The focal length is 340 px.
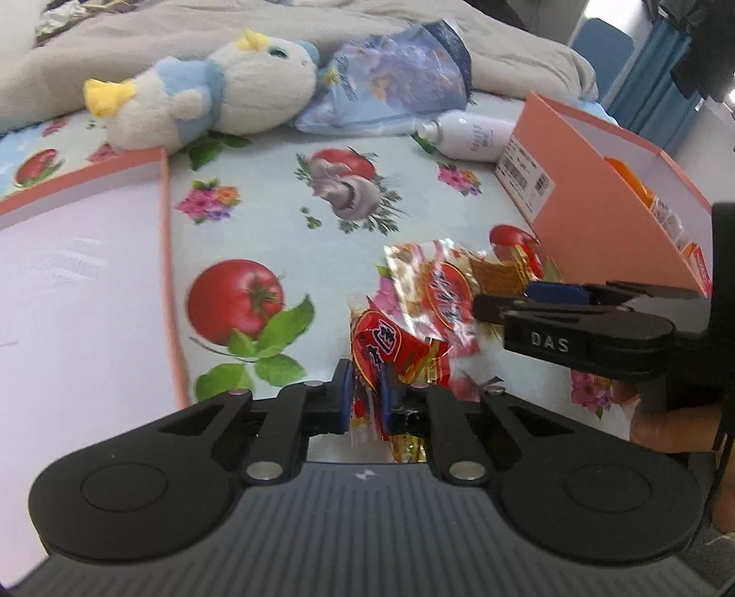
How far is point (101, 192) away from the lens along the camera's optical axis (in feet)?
0.793

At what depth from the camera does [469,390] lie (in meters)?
0.211

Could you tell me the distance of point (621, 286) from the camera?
19.3 centimetres

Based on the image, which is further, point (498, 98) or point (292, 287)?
point (498, 98)

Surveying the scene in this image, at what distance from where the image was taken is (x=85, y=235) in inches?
8.41

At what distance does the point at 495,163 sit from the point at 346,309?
0.299 m

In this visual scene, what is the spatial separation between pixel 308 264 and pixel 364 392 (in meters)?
0.129

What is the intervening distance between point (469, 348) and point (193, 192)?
0.856 feet

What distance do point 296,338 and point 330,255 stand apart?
2.96 inches

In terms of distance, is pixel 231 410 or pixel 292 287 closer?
pixel 231 410

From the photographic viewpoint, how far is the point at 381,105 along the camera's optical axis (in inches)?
14.61

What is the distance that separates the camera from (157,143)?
9.52 inches

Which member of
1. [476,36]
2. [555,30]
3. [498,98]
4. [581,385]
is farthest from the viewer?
[555,30]

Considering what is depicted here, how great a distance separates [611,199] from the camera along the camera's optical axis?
0.224m

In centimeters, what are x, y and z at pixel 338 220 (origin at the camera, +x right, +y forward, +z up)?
(-2.4, 28.1, 5.5)

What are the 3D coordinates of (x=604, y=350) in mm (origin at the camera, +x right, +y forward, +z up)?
(98, 115, -26)

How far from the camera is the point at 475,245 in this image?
29.6 cm

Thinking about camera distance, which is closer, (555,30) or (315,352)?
(315,352)

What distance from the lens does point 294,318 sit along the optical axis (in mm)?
218

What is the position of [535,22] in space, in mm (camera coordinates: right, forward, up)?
(1036, 1438, 1634)

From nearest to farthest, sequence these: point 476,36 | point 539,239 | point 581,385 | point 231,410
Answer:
point 231,410 → point 581,385 → point 539,239 → point 476,36

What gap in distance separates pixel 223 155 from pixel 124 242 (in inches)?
5.27

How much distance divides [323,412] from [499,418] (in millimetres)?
50
